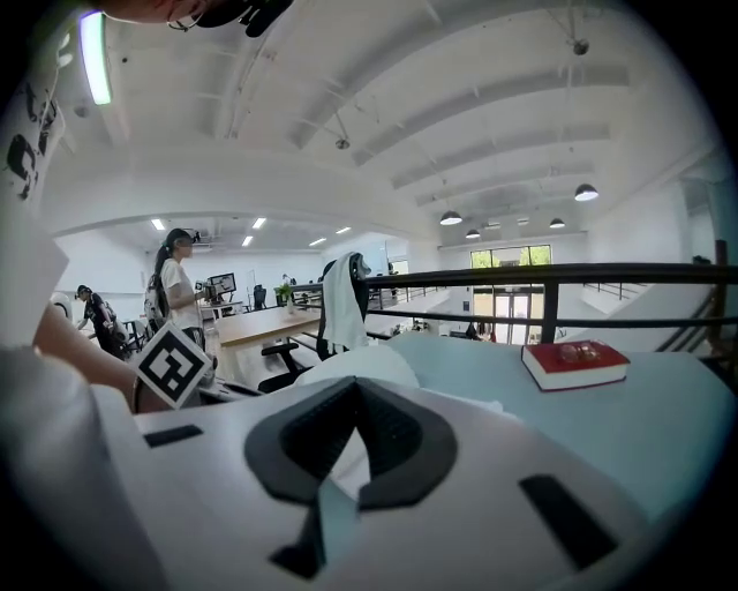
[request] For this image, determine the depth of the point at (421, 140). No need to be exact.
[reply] Estimated at 2.6 meters.
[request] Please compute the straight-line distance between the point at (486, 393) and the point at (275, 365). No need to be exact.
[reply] Just about 2.3 meters.
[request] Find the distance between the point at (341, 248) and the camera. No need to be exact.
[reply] Depth: 5.8 meters.
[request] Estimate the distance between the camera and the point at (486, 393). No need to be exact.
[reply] 0.3 meters from the camera.
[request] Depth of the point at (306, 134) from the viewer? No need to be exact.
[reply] It's 2.2 meters away.
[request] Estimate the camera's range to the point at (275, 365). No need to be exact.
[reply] That's 2.0 meters.
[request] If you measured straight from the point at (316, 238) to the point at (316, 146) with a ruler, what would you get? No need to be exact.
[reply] I get 3.3 meters.
